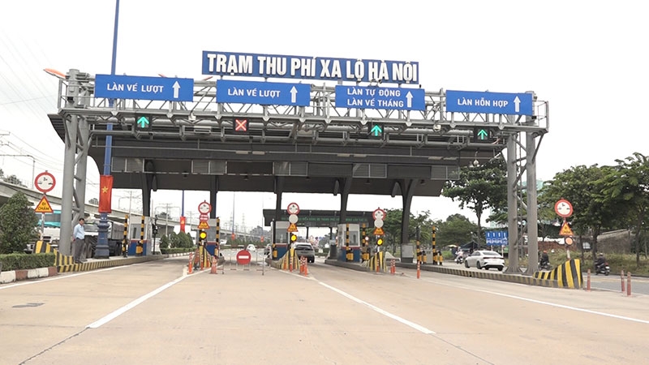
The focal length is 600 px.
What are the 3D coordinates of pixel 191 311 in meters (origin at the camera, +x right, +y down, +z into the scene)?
(-2.44, 2.37, 10.91)

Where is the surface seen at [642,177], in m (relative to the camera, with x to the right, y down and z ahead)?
(17.80, -0.30, 33.44)

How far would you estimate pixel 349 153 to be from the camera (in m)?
38.2

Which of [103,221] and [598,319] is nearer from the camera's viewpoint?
[598,319]

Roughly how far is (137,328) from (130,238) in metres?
34.2

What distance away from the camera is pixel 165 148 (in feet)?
123

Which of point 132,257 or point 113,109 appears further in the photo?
point 132,257

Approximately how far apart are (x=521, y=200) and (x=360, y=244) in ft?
63.4

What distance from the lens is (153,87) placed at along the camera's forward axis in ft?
80.1

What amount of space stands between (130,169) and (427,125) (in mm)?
21093

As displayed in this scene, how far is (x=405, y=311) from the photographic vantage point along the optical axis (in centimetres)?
1191

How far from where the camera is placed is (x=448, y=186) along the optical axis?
187 feet

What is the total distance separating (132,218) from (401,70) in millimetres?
22634

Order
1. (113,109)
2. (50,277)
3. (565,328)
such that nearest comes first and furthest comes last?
1. (565,328)
2. (50,277)
3. (113,109)

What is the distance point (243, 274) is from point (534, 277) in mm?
11739

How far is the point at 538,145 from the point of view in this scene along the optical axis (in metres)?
26.1

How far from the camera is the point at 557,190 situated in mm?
39281

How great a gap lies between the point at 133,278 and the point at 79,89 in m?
9.83

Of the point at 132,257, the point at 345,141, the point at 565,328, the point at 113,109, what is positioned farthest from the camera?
the point at 132,257

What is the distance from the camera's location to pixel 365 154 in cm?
3919

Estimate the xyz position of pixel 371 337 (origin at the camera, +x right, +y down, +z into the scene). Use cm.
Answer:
(67, 219, 845)

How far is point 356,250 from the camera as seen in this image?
145 ft

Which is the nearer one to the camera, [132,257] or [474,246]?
[132,257]
